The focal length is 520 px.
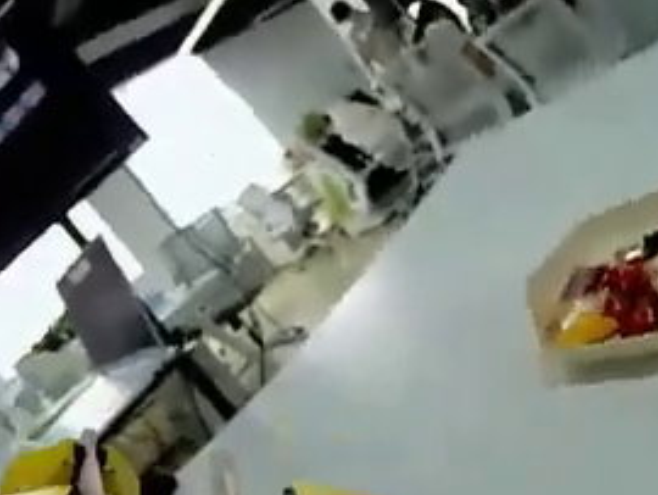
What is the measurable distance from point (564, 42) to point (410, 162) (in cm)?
114.8

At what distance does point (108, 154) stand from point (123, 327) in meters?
0.328

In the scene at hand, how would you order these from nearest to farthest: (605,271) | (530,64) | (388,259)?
1. (605,271)
2. (388,259)
3. (530,64)

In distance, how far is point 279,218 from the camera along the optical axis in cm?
468.5

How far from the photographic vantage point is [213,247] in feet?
10.059

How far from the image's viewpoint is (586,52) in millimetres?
1665

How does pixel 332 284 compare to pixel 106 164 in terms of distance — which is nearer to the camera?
pixel 106 164

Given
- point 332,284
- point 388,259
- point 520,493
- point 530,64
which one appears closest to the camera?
point 520,493

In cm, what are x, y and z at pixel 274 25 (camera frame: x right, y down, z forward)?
(-57.8, -282.3, 615.4)

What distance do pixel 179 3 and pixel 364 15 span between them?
182.2 centimetres

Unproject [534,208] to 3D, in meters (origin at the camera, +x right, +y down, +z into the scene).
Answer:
(0.292, -0.053, 0.683)

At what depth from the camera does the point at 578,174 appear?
67.0 cm

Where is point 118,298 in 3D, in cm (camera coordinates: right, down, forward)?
(-37.2, 9.3, 86.2)

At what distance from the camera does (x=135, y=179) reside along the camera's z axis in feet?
16.676

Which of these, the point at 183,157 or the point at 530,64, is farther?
the point at 183,157

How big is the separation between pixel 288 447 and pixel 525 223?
418 mm

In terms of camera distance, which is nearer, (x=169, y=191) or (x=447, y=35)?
(x=447, y=35)

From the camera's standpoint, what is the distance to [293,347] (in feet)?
9.906

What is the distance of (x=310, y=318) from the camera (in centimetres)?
345.5

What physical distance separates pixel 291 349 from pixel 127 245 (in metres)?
2.651

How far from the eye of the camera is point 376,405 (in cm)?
53.2

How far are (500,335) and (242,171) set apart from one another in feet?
17.602

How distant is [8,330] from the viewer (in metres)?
3.798
